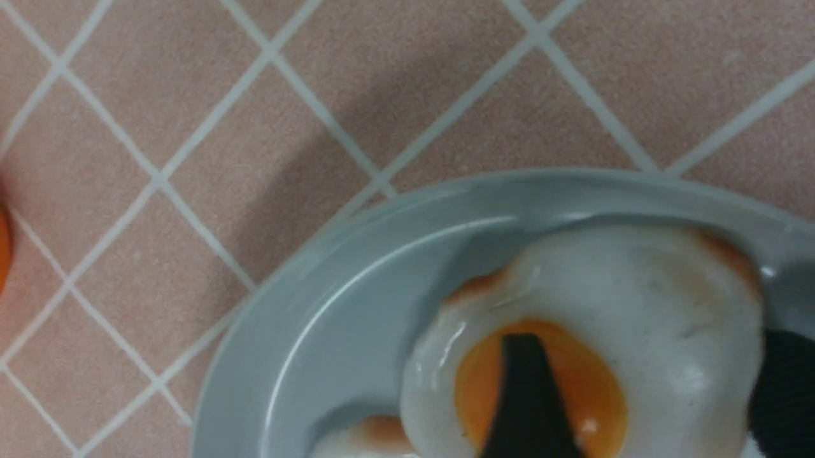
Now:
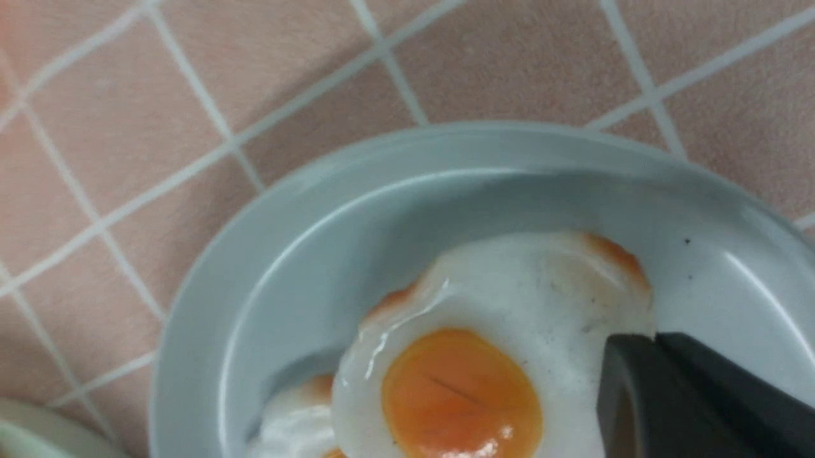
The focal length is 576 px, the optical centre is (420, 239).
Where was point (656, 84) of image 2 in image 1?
[656, 163]
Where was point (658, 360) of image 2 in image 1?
on the gripper
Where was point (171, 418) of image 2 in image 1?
out of view
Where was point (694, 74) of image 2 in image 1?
[696, 146]
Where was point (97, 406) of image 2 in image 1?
out of view
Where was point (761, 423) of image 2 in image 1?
on the gripper
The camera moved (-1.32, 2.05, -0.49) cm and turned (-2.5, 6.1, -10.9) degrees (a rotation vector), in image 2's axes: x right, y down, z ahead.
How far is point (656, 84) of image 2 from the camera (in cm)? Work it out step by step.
In image 1: (656, 163)
Lens distortion: small
Without the rotation = (656, 163) rotated by (2.5, -6.1, 10.9) degrees = (600, 180)
Shift in y = 180 - 84 = 96 px
Pixels from centre = 180 - 239 = -59 px
Depth = (focal length * move down - pixels from centre * move ahead) / shift = (576 * 2.05 - (-59) * (-0.49)) / 96 = (1180.8 - 28.91) / 96 = 1151.89 / 96 = 12.0 cm
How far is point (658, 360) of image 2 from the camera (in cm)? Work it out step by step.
In image 1: it moves with the camera, so can't triangulate
Depth ~ 9.6 cm
